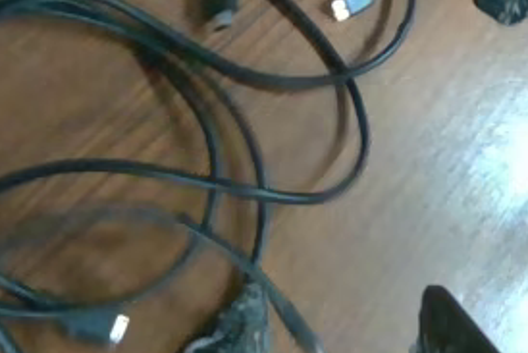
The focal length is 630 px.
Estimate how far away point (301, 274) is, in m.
0.328
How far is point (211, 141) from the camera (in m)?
0.334
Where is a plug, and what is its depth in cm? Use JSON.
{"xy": [95, 326], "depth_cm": 28.5}
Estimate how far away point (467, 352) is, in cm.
7.2
